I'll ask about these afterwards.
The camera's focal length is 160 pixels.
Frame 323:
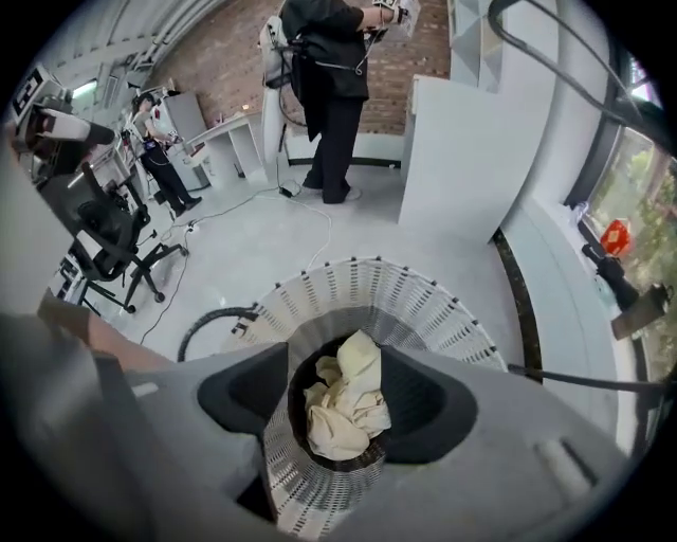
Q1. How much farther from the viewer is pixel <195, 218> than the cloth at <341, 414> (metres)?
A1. 0.993 m.

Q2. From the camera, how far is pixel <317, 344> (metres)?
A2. 0.405 m.

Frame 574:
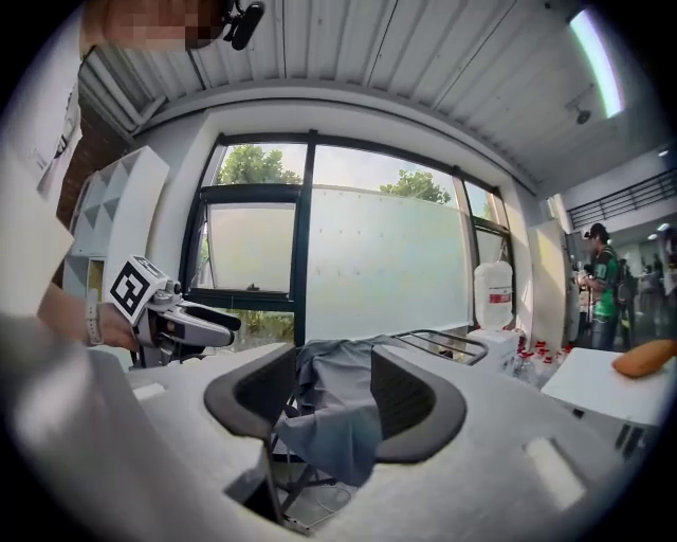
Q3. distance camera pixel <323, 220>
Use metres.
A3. 1.206 m.

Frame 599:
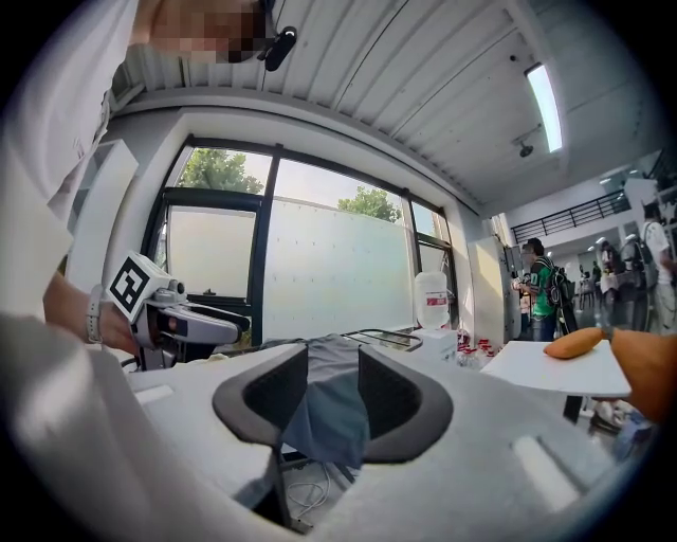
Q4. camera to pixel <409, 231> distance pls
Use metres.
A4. 1.852 m.

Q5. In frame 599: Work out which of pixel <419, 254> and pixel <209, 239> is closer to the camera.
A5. Pixel <209, 239>.

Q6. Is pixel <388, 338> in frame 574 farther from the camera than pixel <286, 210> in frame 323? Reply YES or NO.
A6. NO.

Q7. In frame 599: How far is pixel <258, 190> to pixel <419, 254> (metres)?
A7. 1.858 m.

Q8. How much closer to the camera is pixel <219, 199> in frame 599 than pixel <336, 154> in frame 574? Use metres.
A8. 0.276 m.

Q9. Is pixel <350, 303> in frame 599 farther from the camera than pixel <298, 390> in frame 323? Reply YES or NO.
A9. YES.

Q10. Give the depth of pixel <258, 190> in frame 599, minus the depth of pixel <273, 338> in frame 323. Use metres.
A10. 0.991 m.

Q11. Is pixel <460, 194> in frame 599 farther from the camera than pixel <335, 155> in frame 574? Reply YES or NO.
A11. YES.

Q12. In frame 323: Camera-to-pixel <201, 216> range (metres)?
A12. 1.311 m.

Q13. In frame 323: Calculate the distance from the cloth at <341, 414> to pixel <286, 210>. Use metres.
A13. 1.187 m.

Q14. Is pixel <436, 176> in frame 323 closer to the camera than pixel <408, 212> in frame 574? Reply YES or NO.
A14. YES.

